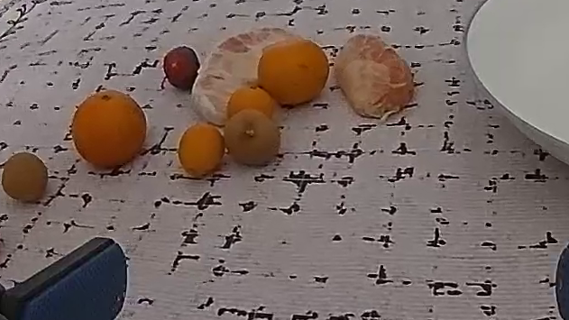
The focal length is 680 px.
Prompt: Smaller in real life: the small orange fruit at (110,125) or the brownish fruit at (251,133)?
Response: The brownish fruit.

Prompt: hey, in this photo is the brownish fruit at (251,133) on the left or right side of the small orange fruit at (110,125)?
Response: Right.

Prompt: Which side of the image would the patterned cloth at (371,279) move toward on its way to the small orange fruit at (110,125), the left or the right?
Response: Left.

Prompt: To be placed on the patterned cloth at (371,279), does the small orange fruit at (110,125) have to go down or up in the frame?
Response: Down.

